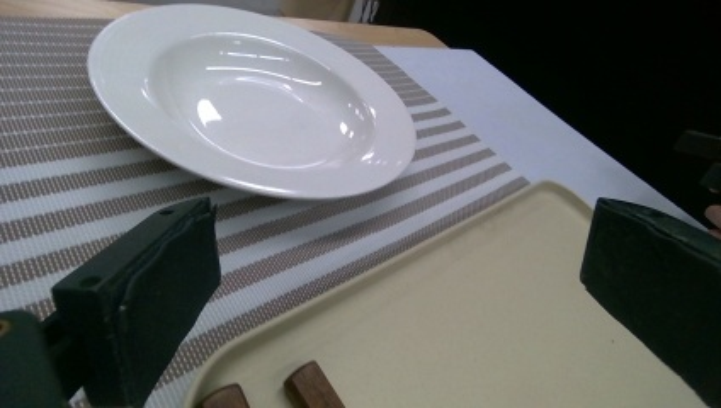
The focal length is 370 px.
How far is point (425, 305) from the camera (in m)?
0.212
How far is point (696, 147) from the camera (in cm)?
41.8
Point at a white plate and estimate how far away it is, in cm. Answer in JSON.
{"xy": [238, 96], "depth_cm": 27.5}
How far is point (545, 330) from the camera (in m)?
0.234
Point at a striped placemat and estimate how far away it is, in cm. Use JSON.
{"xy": [85, 182], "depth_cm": 18.6}
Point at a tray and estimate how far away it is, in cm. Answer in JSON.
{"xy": [470, 327], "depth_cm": 21.4}
